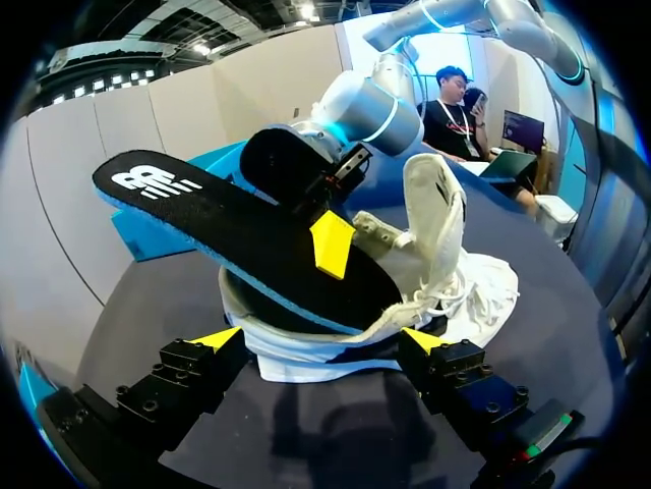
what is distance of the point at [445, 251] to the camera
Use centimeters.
10.1
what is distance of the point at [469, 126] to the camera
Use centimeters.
98.2
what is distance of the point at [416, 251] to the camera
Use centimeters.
15.3
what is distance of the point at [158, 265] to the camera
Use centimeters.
37.1
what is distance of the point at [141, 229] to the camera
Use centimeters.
34.1
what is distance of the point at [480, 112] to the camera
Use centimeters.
87.7
